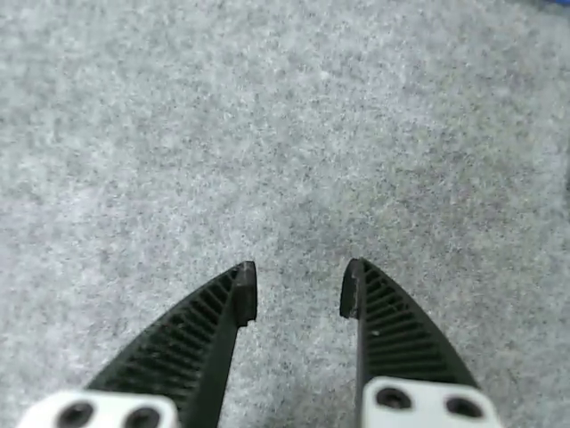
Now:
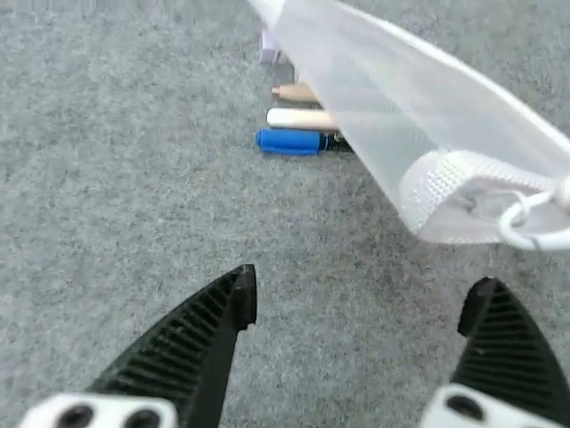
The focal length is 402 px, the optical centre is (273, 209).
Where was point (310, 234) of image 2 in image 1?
[541, 139]
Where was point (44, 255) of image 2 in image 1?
[155, 95]
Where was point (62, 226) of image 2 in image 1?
[183, 57]
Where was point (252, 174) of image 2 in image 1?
[475, 21]
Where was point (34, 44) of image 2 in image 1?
out of view
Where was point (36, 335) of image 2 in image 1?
[137, 204]
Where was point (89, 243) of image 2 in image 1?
[217, 90]
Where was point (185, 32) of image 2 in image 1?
out of view
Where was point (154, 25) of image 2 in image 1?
out of view
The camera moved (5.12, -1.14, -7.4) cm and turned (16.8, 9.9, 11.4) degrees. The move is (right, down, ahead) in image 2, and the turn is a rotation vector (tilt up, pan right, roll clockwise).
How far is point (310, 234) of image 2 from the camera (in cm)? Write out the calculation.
Match in image 1: (541, 139)
Lens distortion: small
With the camera's turn undone = (541, 139) rotated by (-16.8, -9.9, -11.4) degrees = (440, 219)
Shift in x = 440 − 310 = 130 px
Pixels from centre = 440 − 273 = 167 px
Depth = (focal length × move right − pixels from centre × move ahead) ÷ shift = (402 × 5.12 − 167 × (-7.4)) ÷ 130 = (2058.24 − (-1235.8)) ÷ 130 = 3294.04 ÷ 130 = 25.3 cm
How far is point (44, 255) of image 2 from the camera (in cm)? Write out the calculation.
Match in image 1: (155, 95)
Lens distortion: small
With the camera's turn undone = (155, 95) rotated by (-16.8, -9.9, -11.4) degrees = (70, 245)
Shift in x = 70 − 44 = 26 px
Pixels from centre = 70 − 273 = -203 px
Depth = (focal length × move right − pixels from centre × move ahead) ÷ shift = (402 × 5.12 − (-203) × (-7.4)) ÷ 26 = (2058.24 − 1502.2) ÷ 26 = 556.04 ÷ 26 = 21.4 cm
